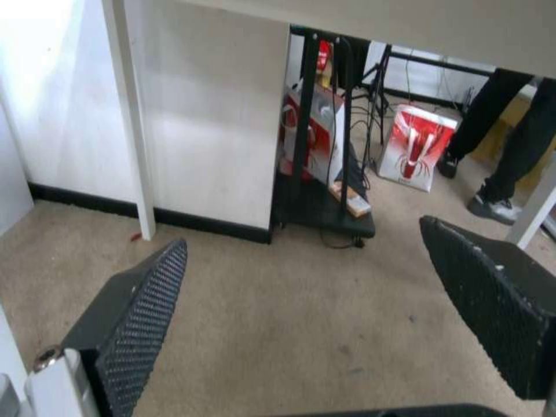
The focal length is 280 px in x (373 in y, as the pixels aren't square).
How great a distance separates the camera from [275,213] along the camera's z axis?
107.1 centimetres

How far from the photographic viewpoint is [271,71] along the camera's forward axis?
79.3cm

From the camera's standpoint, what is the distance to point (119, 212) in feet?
3.360

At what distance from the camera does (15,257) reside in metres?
0.842

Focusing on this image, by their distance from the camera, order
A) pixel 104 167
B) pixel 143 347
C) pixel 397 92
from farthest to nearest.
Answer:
pixel 397 92 → pixel 104 167 → pixel 143 347

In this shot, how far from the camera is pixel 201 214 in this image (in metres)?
1.016

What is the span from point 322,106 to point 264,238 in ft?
1.387

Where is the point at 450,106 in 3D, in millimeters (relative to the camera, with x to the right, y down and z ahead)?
(1686, -796, 2749)

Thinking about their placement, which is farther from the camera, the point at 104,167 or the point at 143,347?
the point at 104,167

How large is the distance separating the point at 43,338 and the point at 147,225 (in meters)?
0.356

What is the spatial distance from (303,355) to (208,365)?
0.255 meters

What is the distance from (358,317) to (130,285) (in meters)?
0.886

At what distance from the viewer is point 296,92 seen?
1088mm

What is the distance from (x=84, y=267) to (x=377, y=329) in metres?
0.920

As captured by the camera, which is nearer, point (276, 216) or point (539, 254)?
point (276, 216)

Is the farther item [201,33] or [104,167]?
[104,167]

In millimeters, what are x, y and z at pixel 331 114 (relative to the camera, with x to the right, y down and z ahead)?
(186, -268, 1011)

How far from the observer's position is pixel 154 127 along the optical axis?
882 mm

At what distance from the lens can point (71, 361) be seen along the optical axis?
6.9cm

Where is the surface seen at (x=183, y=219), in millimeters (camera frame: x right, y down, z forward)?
(-354, 15, 1019)

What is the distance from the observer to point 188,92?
2.724 ft

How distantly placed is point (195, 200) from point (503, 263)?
3.224 feet

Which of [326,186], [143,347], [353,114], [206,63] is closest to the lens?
[143,347]
